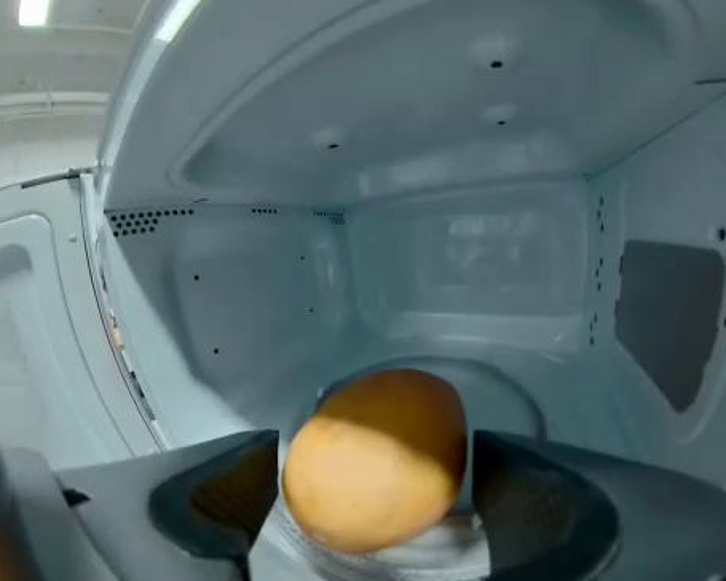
Estimate how far from the lens the food at 374,457 is. Report lengths in inches. Answer in a sentence.
I'd say 2.6 in.
Camera-to-surface at 190,304 range? Report lengths in inches. Tell me briefly.
6.2 in.
Range to the surface at 240,356? Report lengths in inches. Tell me briefly.
7.7 in.
How far off is the surface at 445,237 from whoever took this picture? Report lengths in inches. Tell me briefly.
Roughly 10.5 in from the viewpoint.
closer to camera: the surface at 391,272 or the surface at 166,243? Tell me briefly.
the surface at 166,243
Range to the surface at 359,315? Report lengths in inches. Tell me briefly.
Roughly 13.2 in.
